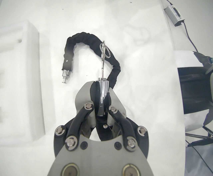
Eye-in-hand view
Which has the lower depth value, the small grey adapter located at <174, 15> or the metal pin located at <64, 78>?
the metal pin
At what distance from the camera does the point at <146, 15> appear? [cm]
roughly 24.7 centimetres
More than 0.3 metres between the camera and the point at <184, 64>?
yes
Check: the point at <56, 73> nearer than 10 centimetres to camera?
no
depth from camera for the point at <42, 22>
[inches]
roughly 9.0 inches
